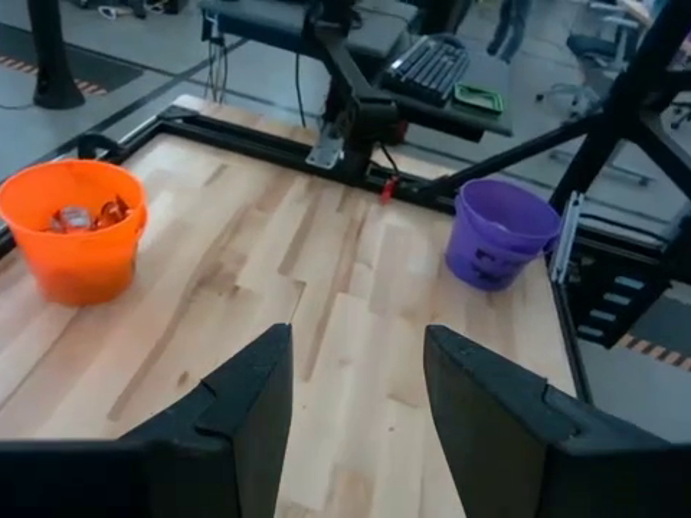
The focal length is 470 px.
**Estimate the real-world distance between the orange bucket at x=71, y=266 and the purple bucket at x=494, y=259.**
1.7 feet

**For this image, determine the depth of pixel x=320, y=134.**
3.1 feet

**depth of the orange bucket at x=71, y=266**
1.5 feet

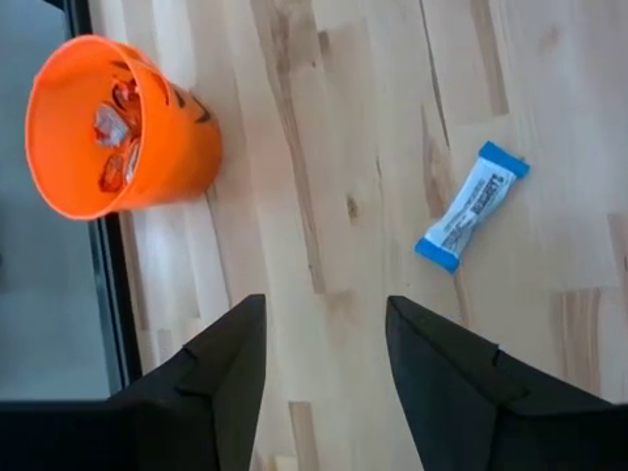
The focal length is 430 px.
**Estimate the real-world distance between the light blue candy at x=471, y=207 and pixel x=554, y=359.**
0.4 feet

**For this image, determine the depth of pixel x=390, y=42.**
1.1 feet

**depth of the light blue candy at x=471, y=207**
1.0 feet

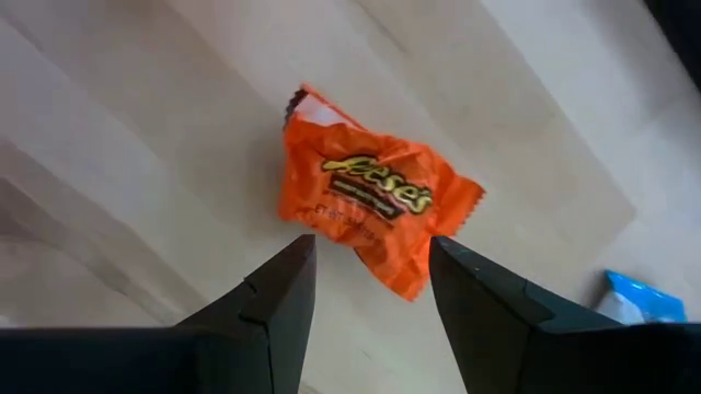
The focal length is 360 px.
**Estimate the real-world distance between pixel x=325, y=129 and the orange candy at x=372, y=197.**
0.1 feet

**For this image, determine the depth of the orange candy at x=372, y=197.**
0.4 feet

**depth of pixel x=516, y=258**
0.5 feet

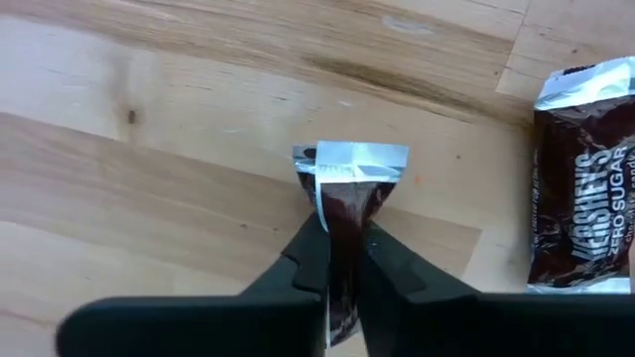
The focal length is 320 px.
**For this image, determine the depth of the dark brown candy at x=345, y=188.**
0.3 feet

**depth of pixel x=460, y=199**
0.3 feet

